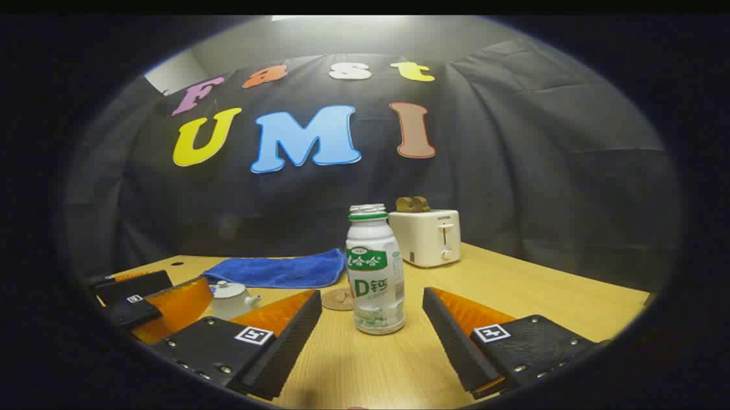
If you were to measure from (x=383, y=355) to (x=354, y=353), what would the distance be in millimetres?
32

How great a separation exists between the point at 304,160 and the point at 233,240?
40.1 cm

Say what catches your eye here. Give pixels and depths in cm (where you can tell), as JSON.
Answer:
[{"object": "coaster", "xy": [337, 299], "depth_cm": 28.2}, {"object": "upright water bottle", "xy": [375, 277]}]

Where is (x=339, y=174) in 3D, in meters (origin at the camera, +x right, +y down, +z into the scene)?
(-0.077, -0.109, 0.597)

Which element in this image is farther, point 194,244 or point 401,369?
point 194,244

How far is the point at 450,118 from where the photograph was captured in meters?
0.63

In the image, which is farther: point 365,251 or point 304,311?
point 365,251

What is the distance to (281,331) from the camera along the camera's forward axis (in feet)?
0.24

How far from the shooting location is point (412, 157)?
0.63 meters

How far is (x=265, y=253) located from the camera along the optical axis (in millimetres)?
575

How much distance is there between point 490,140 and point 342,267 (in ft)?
2.53

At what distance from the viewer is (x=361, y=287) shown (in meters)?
0.19

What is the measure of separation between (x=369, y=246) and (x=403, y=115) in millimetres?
609

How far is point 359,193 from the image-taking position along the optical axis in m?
0.61

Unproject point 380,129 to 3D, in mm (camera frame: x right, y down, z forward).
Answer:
(53, -290, 610)

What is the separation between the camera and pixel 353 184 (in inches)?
23.81

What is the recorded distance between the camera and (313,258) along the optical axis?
452 mm

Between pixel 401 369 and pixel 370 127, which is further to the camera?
pixel 370 127
